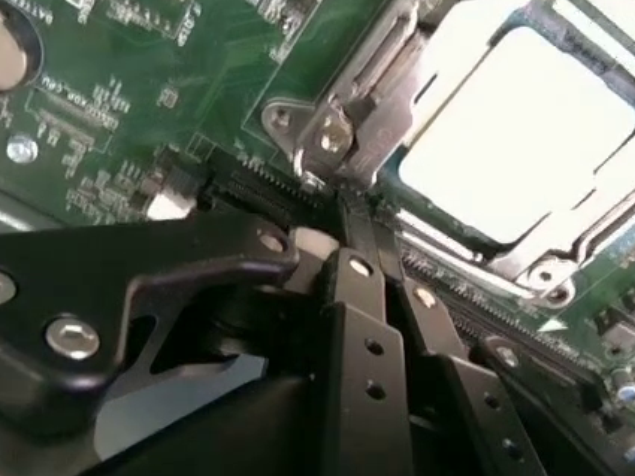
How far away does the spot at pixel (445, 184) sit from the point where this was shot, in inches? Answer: Roughly 5.7 inches.
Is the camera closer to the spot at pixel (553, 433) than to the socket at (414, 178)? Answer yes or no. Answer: Yes.
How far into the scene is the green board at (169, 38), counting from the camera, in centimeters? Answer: Roughly 13.7 centimeters.
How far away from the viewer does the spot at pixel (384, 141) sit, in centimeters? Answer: Roughly 13.9 centimeters.
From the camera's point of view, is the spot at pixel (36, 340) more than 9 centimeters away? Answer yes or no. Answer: No.
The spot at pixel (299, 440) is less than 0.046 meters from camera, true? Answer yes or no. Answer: No.
